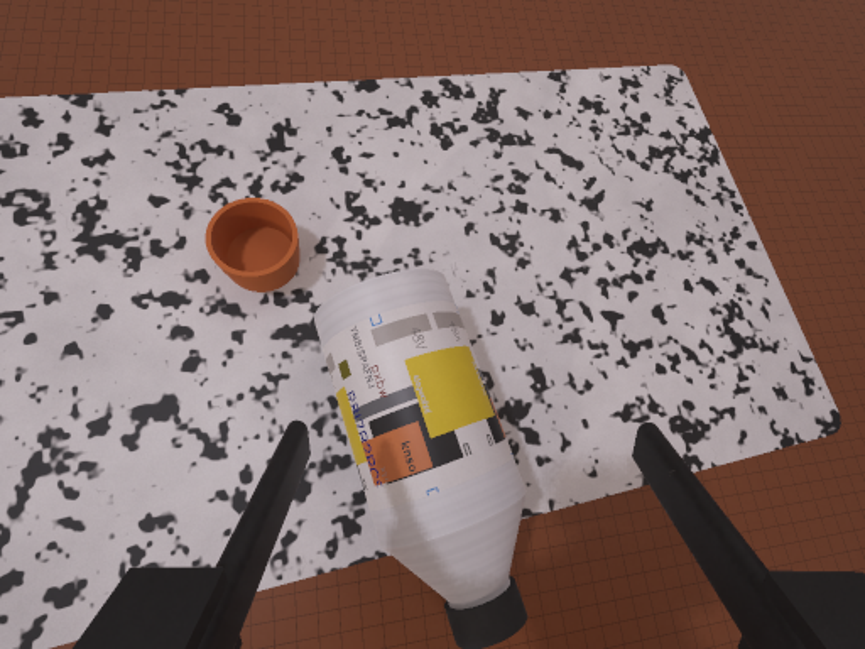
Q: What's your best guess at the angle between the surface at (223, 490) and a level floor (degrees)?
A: 0 degrees
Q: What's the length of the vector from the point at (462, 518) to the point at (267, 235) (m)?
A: 0.172 m
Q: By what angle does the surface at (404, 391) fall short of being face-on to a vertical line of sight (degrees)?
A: 14 degrees
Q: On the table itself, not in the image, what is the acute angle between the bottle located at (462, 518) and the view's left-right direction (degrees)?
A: 70 degrees
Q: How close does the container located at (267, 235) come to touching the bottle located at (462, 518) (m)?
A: 0.033 m
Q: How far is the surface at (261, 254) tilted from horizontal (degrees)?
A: 0 degrees
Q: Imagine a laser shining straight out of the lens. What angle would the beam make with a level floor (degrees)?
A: 70 degrees
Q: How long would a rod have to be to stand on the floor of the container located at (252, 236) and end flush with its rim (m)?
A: 0.021 m
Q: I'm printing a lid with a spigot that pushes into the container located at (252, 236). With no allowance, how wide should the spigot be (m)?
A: 0.037 m
